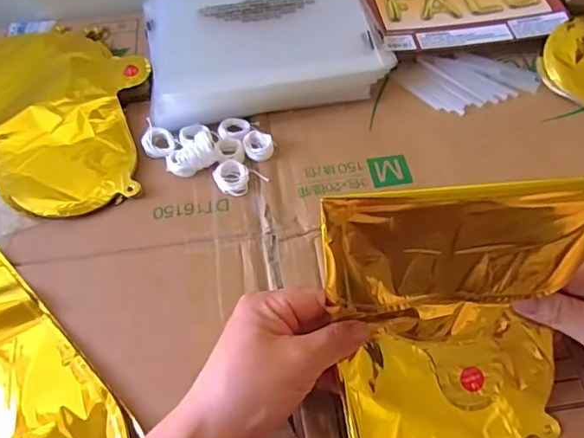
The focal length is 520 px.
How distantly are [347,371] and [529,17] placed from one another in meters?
0.415

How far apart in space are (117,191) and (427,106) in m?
0.292

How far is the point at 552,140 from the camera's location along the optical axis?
465mm

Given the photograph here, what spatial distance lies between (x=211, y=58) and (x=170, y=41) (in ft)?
0.171

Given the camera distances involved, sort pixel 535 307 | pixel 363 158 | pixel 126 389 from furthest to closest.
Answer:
pixel 363 158
pixel 126 389
pixel 535 307

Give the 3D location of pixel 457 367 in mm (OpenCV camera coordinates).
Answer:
(106, 95, 335)

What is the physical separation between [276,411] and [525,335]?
6.74 inches

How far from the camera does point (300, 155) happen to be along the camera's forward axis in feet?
1.544

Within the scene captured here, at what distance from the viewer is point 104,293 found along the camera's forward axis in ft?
1.318

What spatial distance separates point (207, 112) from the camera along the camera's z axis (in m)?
0.488

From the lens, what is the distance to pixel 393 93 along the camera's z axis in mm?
505

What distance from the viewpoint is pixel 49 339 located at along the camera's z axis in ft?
1.243

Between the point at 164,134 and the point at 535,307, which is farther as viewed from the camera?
the point at 164,134

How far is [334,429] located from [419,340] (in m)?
0.080

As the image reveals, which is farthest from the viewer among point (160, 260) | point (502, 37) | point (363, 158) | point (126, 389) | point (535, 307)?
point (502, 37)

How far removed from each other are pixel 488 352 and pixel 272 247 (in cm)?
17.5

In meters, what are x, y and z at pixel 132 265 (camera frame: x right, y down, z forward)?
(-0.127, 0.037, 0.417)

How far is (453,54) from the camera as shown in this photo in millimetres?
530

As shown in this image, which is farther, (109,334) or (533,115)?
(533,115)

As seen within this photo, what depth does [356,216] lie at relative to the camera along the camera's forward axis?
9.61 inches

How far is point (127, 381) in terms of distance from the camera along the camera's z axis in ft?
1.177

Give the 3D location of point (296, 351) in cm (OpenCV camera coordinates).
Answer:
(0.2, 7.4, 28.9)
